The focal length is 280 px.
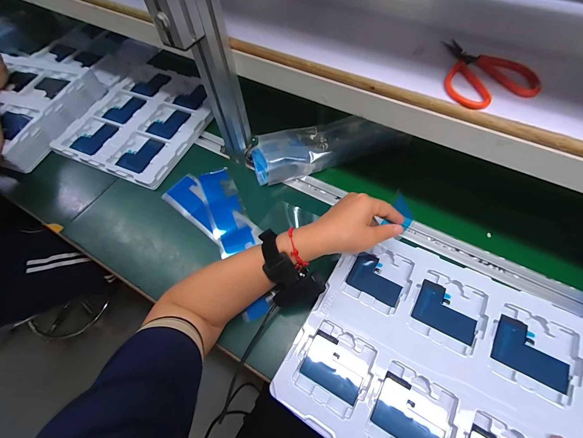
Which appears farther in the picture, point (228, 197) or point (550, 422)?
point (228, 197)

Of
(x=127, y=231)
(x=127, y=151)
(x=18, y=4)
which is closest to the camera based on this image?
(x=127, y=231)

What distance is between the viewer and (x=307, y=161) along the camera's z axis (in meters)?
0.518

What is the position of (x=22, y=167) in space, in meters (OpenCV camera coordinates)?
(-0.559, -0.106, 0.578)

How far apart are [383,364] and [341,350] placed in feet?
0.178

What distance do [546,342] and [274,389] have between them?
0.348 m

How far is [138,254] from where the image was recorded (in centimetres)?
47.5

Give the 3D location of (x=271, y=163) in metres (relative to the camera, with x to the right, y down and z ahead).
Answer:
(-0.036, -0.100, 0.500)

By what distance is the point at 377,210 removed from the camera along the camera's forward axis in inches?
13.69

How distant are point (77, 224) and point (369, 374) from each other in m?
0.552

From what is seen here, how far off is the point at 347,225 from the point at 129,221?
403mm

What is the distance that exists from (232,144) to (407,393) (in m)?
0.478

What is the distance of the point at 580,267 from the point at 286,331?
68.1cm

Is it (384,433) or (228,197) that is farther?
(228,197)

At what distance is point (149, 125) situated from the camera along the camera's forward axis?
0.619 m

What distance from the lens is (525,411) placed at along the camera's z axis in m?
0.309

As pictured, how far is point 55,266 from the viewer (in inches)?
28.09

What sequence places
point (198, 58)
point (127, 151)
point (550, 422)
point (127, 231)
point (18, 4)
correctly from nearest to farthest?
point (550, 422) < point (198, 58) < point (127, 231) < point (127, 151) < point (18, 4)

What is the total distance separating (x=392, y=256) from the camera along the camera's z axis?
43.0 cm

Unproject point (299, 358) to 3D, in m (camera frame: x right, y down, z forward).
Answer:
(0.011, 0.185, 0.369)

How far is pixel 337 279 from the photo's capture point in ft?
1.379

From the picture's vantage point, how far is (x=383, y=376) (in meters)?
0.349

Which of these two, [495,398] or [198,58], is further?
[198,58]
